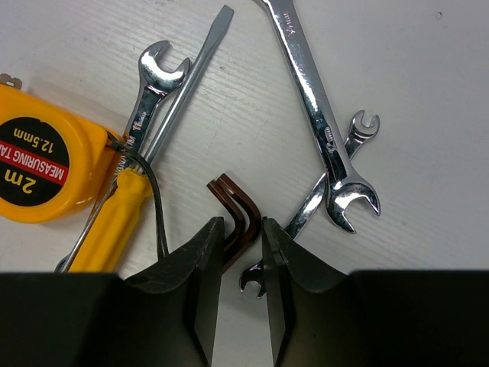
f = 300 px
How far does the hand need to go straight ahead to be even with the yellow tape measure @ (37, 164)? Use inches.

Roughly 0.4 inches

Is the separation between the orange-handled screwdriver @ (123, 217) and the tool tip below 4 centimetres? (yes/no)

No

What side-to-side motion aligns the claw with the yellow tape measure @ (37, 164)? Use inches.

Left by 3.6 inches

